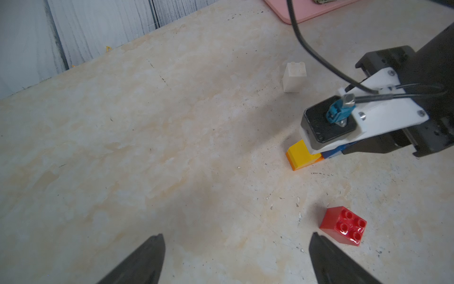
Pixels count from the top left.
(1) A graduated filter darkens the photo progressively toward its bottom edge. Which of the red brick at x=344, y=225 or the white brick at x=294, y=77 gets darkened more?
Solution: The red brick.
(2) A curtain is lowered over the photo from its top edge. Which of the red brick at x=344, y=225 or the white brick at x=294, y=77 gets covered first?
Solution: The white brick.
